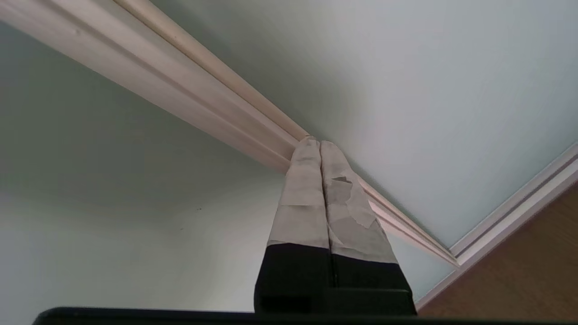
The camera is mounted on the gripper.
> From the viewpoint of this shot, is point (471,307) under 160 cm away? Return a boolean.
True
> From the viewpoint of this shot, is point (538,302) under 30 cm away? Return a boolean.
False
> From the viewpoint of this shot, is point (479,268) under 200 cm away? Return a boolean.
True
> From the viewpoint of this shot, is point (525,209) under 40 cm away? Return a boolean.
False
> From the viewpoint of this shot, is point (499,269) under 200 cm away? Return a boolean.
True
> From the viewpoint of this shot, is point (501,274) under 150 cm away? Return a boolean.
True
